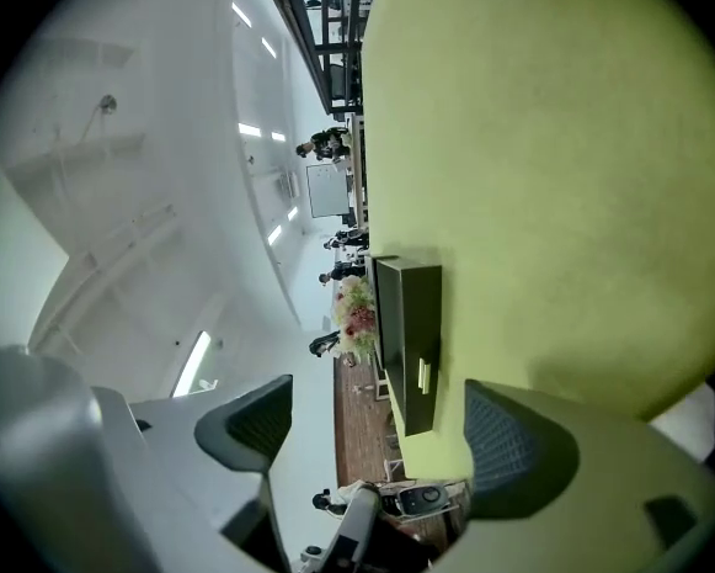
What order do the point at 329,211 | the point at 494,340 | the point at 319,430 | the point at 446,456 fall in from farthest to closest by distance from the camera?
the point at 329,211, the point at 319,430, the point at 446,456, the point at 494,340

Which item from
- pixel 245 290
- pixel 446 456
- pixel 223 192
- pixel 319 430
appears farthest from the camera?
pixel 245 290

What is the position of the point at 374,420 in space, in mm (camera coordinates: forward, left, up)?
(2514, -242, -2102)

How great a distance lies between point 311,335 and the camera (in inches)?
143.60

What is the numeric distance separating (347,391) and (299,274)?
3.360m

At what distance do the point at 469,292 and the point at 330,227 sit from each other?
5909 millimetres

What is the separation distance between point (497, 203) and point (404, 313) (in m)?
0.117

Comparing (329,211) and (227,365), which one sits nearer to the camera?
(227,365)

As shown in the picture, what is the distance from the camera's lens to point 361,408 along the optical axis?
8.753ft

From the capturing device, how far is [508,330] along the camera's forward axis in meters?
0.081

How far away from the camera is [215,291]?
2831 mm

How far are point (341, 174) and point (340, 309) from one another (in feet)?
13.073

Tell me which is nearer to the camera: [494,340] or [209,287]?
[494,340]

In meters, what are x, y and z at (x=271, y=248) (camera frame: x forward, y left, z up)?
(2.767, 1.344, 0.596)

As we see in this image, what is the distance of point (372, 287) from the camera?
0.348 metres

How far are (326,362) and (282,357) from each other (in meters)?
0.875

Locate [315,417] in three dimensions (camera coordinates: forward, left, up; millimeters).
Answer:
(2554, 692, -2053)

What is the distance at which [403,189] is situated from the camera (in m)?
0.249

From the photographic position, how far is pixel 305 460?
2069 millimetres

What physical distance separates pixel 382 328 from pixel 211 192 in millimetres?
2919

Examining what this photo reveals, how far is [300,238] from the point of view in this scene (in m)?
5.847

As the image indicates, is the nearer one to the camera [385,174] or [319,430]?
[385,174]

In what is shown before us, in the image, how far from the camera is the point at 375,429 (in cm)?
241.3
